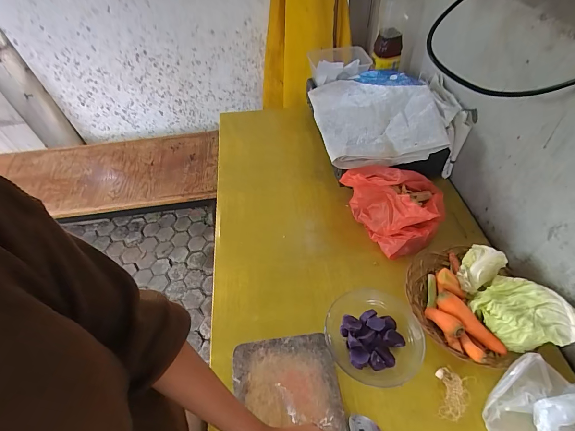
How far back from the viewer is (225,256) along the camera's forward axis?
68.3 centimetres

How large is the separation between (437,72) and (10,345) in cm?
89.6

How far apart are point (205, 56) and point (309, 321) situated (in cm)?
112.0

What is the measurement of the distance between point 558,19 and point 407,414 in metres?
0.643

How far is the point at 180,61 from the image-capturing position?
4.127ft

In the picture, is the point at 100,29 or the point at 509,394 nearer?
the point at 509,394

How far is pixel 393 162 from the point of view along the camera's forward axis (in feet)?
2.298

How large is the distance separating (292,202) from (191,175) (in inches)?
23.89

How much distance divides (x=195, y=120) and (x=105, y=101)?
1.244 feet

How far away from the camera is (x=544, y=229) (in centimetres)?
55.3

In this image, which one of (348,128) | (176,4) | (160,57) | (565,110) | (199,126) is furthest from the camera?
(199,126)

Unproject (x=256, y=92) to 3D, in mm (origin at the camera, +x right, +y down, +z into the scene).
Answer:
(-135, -536, 1366)

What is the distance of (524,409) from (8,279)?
0.645 metres

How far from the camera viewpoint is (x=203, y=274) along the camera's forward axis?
1.540m

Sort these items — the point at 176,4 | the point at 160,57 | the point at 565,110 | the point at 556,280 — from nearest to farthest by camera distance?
the point at 565,110, the point at 556,280, the point at 176,4, the point at 160,57

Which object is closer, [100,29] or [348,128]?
[348,128]

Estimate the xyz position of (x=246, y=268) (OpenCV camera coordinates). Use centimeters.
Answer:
(-8.6, 11.1, 66.1)

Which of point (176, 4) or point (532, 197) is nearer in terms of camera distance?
point (532, 197)

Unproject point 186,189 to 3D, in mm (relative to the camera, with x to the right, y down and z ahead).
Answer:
(-386, -100, 1195)

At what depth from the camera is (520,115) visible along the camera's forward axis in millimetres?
543

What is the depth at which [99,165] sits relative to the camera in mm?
1324

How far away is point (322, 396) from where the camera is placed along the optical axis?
493 mm

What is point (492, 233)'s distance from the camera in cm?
69.7
